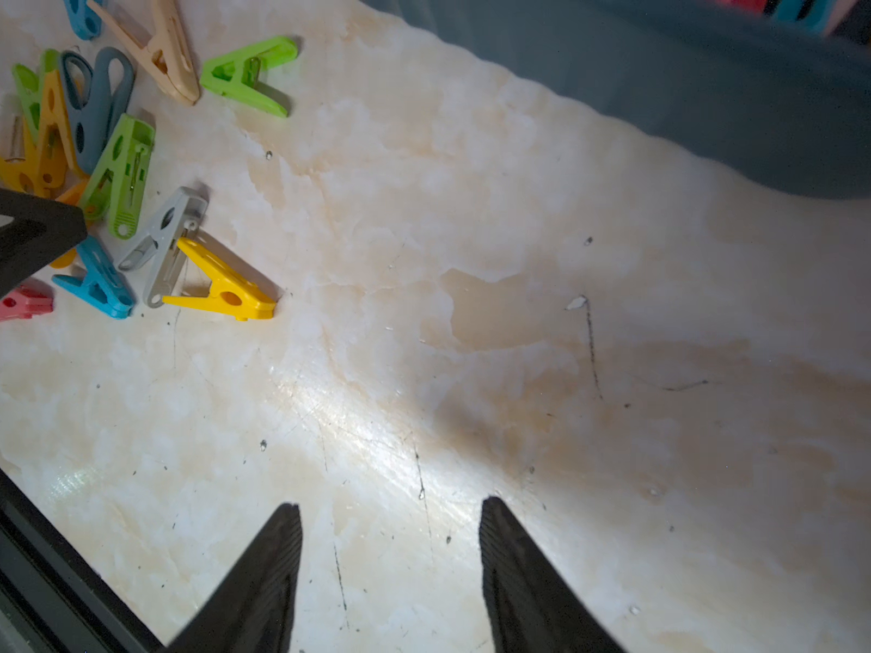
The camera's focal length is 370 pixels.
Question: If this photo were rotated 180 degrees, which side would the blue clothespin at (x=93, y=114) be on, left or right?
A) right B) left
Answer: A

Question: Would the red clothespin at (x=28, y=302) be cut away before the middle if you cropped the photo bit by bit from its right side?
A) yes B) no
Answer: B

